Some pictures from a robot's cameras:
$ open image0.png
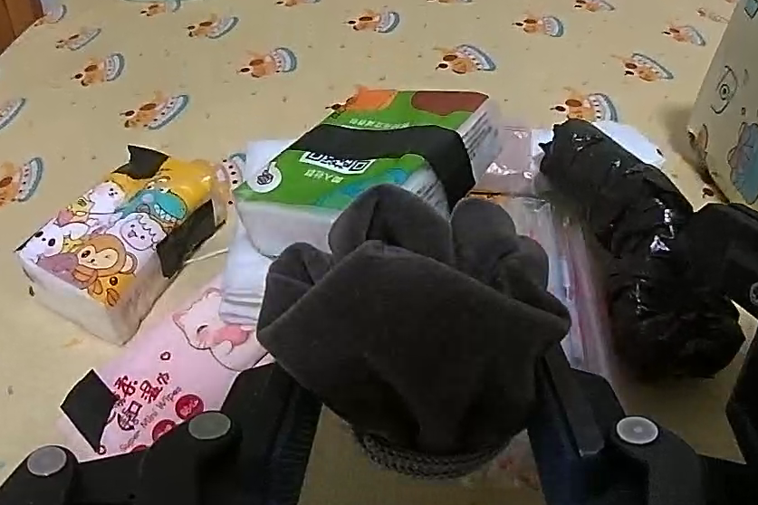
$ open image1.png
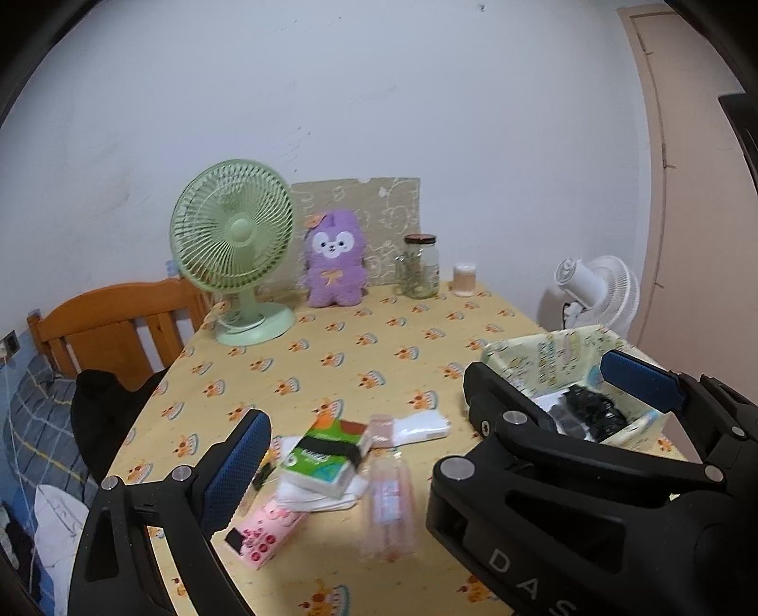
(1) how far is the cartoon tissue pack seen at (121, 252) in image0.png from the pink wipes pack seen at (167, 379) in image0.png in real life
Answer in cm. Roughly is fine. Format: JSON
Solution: {"estimate_cm": 5}
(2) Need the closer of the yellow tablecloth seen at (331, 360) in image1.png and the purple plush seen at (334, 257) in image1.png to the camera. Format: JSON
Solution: {"estimate": "yellow tablecloth"}
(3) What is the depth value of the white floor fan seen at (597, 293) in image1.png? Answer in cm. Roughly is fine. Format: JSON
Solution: {"estimate_cm": 67}
